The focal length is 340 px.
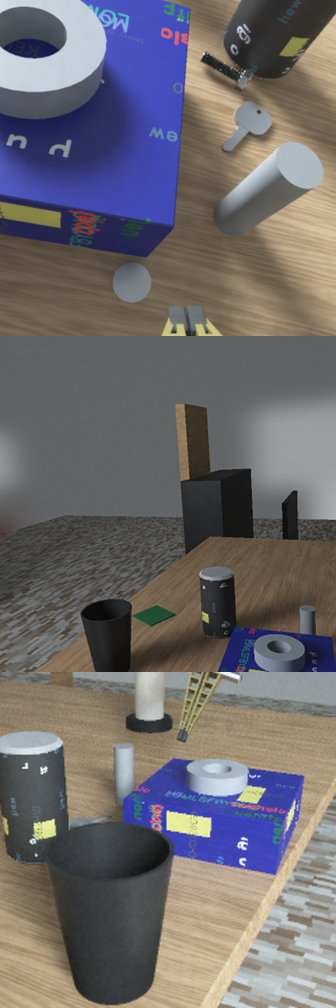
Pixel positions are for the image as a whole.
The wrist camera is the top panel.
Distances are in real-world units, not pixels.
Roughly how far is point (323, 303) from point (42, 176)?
0.605 feet

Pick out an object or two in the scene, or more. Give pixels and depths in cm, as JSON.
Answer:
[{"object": "cylinder", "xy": [269, 188], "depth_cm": 16.7}, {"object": "bolt", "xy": [227, 71], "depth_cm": 27.5}, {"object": "can", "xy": [293, 3], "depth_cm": 23.4}, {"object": "key", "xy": [248, 124], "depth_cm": 26.3}, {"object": "coin", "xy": [131, 282], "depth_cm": 18.7}, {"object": "box", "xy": [75, 155], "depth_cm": 15.3}]

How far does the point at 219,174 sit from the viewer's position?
23.9 centimetres

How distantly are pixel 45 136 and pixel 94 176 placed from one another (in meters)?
0.029

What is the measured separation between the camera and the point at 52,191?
0.142 metres

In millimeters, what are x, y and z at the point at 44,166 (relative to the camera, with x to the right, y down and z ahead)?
(-53, 0, 146)

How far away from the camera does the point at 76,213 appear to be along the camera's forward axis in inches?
5.73

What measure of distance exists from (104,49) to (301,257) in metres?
0.175

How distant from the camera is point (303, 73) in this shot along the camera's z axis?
317mm

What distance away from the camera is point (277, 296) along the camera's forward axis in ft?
0.686

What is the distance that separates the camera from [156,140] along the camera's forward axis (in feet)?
0.553

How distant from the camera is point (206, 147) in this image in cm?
24.7

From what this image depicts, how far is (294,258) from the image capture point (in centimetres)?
22.5

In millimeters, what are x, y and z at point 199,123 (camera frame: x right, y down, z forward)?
(23, -33, 255)
